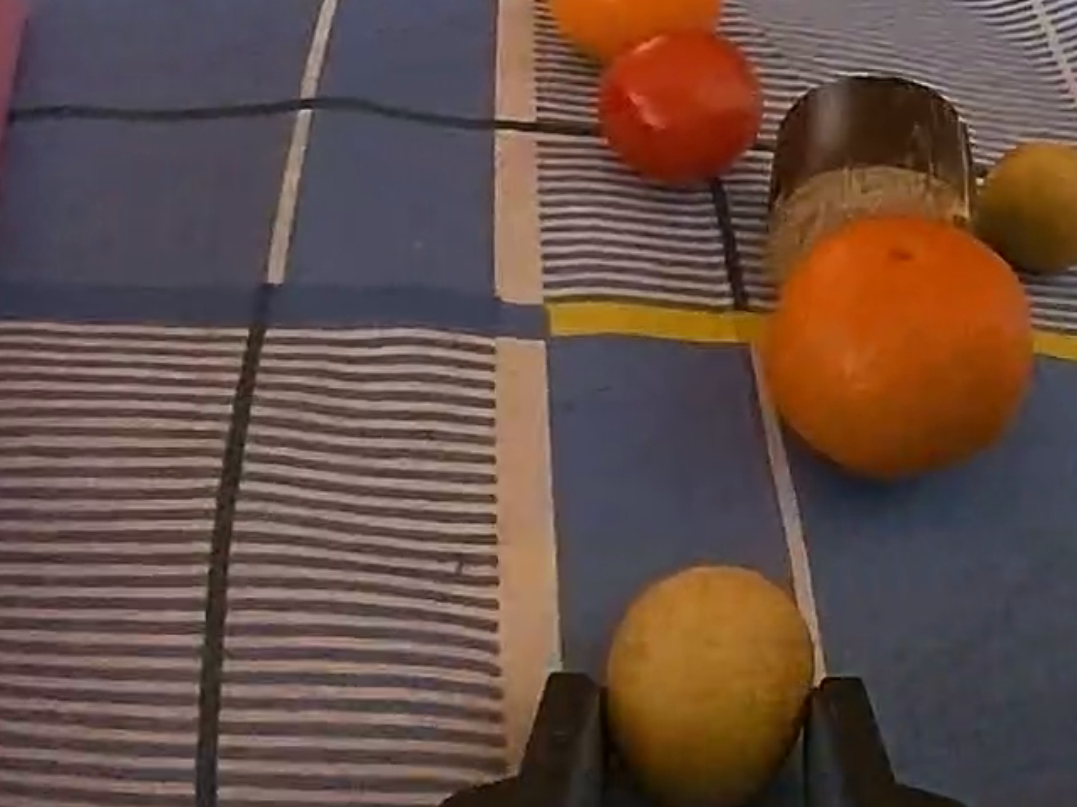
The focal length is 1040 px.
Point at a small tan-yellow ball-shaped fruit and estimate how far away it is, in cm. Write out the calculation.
Pixel: (709, 664)
Opposite edges: (605, 689), (807, 689)
Span in pixels = 807 - 605 = 202 px
Real span ≈ 2.3 cm
Depth = focal length × real span / span in pixels = 1040 × 2.3 / 202 = 11.8 cm
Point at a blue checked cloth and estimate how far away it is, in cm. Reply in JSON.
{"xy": [353, 390], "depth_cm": 14.6}
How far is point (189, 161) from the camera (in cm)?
16.3
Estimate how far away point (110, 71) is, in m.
0.171
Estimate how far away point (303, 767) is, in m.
0.113
